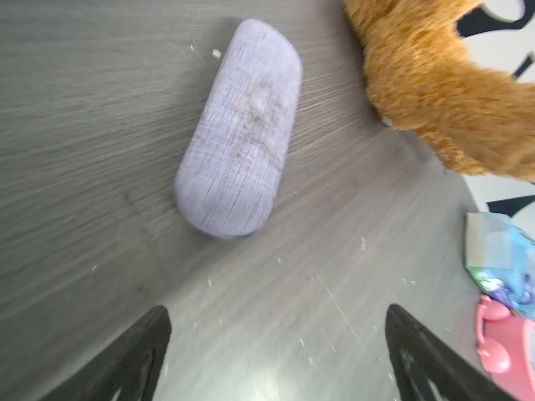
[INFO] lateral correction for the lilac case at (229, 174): left
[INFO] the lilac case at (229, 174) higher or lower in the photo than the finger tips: higher
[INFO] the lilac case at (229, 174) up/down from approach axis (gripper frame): 4.1 cm up
